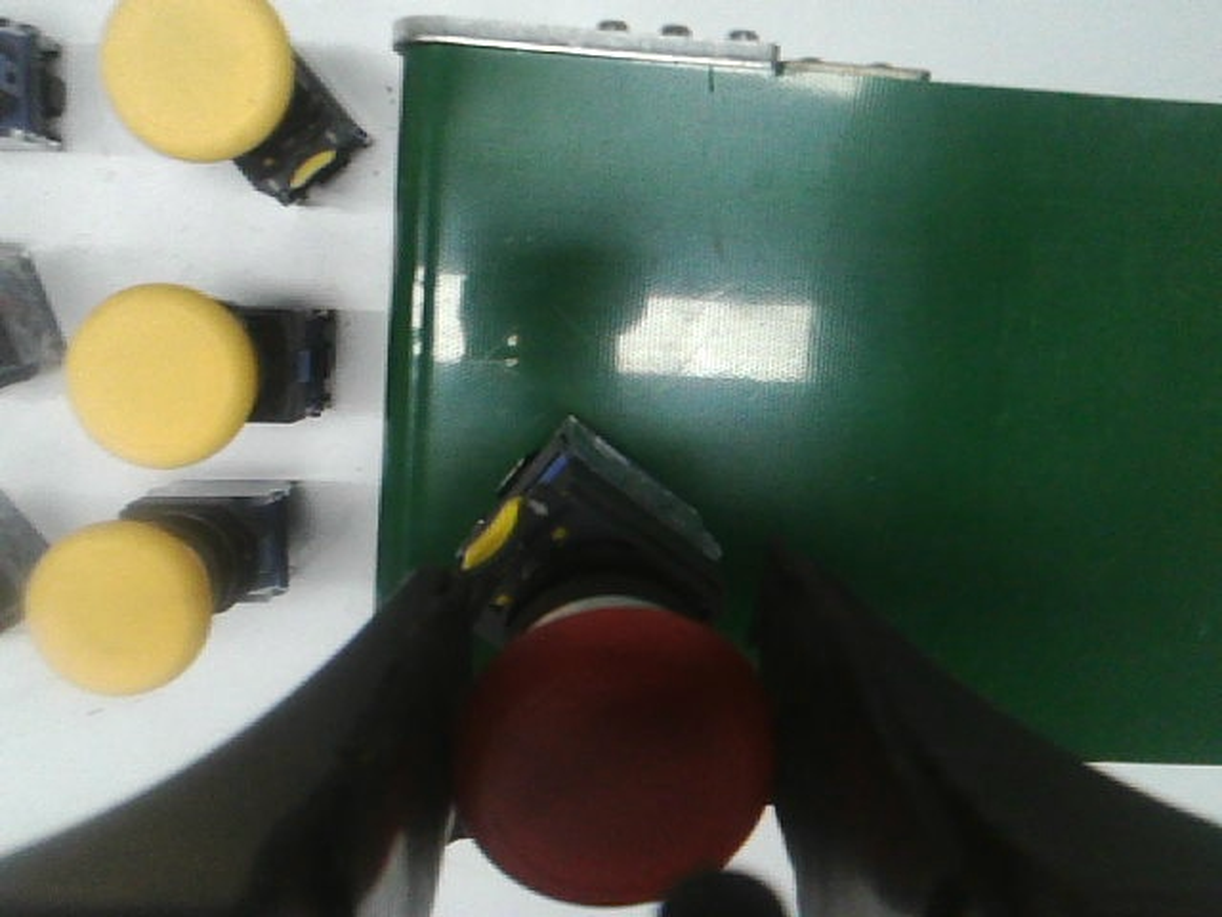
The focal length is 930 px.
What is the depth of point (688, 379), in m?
0.20
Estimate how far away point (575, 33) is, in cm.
19.4
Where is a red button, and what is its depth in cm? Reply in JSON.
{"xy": [615, 774], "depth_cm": 10.6}
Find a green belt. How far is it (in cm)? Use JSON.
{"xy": [800, 344], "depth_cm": 20.4}
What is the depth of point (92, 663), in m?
0.20
